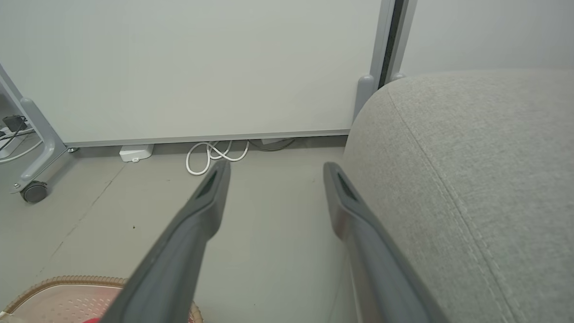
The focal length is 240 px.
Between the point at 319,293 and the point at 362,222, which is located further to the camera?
the point at 319,293

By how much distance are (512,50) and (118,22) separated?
92.6 cm

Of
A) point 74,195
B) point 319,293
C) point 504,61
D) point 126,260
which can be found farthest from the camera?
point 74,195

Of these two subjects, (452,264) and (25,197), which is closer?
(452,264)

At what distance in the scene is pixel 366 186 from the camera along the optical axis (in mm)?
285

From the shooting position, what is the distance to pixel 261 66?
0.572 meters

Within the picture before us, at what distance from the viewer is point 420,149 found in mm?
223

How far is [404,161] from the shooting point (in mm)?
230

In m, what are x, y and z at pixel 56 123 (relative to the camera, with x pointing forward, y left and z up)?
(0.669, 0.707, 0.117)

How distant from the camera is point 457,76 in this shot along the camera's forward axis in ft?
0.984

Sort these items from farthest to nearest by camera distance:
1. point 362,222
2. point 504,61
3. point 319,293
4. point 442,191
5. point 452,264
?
point 504,61 → point 319,293 → point 442,191 → point 452,264 → point 362,222

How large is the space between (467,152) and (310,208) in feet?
1.389

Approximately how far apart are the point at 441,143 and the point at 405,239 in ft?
0.301

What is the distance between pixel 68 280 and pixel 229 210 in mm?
326

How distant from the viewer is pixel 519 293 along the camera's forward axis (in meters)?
0.122

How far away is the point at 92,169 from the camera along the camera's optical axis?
73.1cm

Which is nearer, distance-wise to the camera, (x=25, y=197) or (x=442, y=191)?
(x=442, y=191)

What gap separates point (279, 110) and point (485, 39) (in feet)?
1.704

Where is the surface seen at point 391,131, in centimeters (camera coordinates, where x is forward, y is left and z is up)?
(26.9, -11.7, 3.3)

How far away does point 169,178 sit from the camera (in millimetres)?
685

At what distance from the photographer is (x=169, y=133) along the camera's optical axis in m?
0.699

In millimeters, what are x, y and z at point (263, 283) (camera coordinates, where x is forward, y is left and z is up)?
(459, 46, -238)

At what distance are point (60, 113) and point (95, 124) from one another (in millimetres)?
99
